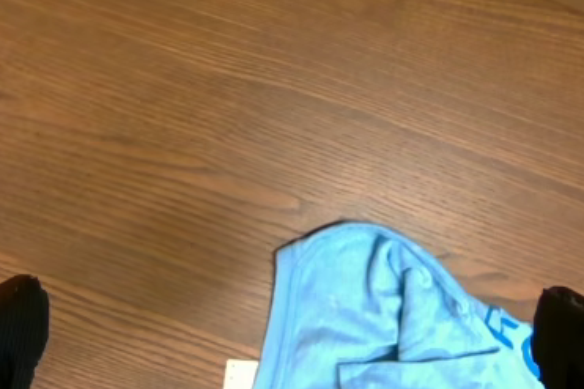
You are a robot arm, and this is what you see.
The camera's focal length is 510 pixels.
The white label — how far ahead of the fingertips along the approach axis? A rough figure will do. About 20 centimeters
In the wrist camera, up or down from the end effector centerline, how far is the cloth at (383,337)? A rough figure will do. 26 centimeters down
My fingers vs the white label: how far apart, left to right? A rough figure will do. 4 centimeters to the left
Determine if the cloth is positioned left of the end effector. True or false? False
